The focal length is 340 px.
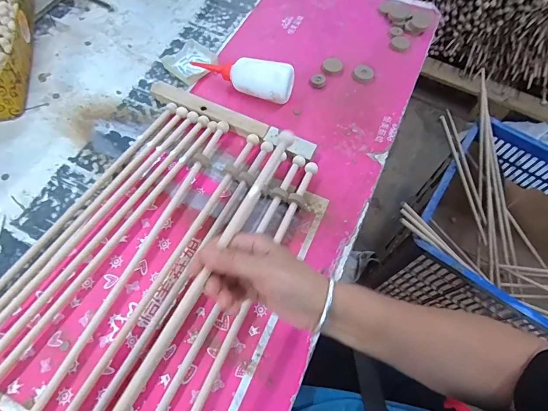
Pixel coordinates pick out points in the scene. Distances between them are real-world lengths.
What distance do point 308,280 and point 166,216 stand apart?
257mm

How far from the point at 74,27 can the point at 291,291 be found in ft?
2.19

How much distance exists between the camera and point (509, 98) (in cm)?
130.8

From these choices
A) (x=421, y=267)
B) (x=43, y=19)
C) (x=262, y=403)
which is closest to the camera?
(x=262, y=403)

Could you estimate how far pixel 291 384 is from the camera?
395 millimetres

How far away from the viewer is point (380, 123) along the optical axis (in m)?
0.57

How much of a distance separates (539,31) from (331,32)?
39.34 inches

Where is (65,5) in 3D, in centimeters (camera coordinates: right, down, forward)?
(-40.7, -39.0, 67.0)

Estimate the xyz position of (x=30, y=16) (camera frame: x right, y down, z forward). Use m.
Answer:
(-0.452, -0.351, 0.636)

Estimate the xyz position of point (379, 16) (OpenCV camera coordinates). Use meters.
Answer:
(0.213, -0.380, 0.691)

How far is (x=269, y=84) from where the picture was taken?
547mm

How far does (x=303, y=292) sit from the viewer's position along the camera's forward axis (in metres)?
0.31

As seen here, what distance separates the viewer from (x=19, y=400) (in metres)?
0.38

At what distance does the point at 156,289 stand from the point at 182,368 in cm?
10.2

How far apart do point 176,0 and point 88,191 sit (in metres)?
0.45

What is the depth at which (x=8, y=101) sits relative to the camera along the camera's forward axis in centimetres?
52.7

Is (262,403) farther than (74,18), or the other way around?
(74,18)

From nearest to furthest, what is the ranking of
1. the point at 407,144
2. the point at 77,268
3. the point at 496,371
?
the point at 496,371 → the point at 77,268 → the point at 407,144

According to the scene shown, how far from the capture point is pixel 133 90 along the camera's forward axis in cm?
58.9

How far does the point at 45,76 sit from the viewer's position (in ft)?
1.95

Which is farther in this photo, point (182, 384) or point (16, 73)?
point (16, 73)

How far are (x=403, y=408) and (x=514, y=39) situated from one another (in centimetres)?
138.4
